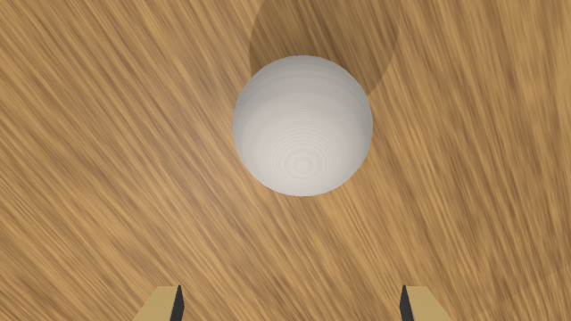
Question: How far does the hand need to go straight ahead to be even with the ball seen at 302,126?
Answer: 83 mm

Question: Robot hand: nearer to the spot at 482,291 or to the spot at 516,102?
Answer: The spot at 516,102

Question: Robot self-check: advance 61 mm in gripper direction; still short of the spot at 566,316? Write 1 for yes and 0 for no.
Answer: 1

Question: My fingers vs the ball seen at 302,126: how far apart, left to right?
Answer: 5 mm right

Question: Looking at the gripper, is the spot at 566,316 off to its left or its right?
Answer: Right

